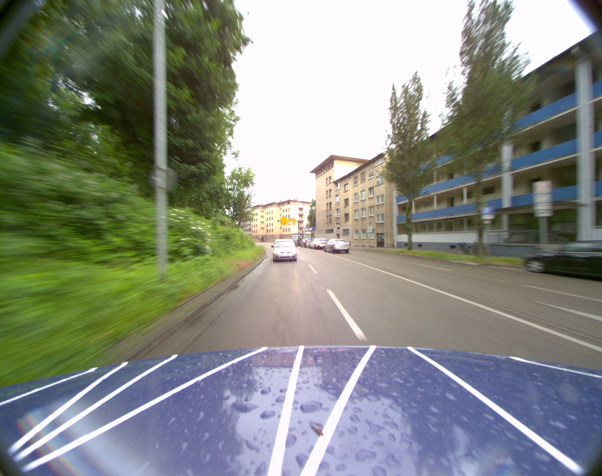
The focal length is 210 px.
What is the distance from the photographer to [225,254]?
506 inches

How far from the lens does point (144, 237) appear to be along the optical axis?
24.1 feet

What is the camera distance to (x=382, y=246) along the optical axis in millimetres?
29849

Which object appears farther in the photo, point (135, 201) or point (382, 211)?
point (382, 211)

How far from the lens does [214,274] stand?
7.52m

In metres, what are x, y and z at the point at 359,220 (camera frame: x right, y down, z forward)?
(9.58, -3.38, 35.56)

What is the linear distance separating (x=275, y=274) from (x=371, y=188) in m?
26.9

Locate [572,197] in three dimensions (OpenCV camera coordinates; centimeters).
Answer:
(1554, -245, 1215)

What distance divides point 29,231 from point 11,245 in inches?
16.7

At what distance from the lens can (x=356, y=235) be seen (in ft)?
121

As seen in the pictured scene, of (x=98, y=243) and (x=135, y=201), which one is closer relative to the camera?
(x=98, y=243)

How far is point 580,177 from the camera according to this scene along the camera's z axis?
11647 mm

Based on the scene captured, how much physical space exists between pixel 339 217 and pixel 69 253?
39243 mm

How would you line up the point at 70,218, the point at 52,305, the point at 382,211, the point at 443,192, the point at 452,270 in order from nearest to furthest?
the point at 52,305, the point at 70,218, the point at 452,270, the point at 443,192, the point at 382,211

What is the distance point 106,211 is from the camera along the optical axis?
6600 millimetres

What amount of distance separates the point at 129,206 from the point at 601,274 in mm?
16783

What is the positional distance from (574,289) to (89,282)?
13.0 meters

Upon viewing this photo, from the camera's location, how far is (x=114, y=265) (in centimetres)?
573

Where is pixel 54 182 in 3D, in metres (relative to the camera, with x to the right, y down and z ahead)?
(-6.62, -1.55, 5.65)

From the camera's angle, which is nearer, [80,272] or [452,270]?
[80,272]

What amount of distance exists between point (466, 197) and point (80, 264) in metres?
24.6

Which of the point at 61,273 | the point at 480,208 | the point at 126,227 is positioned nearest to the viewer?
the point at 61,273

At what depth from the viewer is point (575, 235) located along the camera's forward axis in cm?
1189
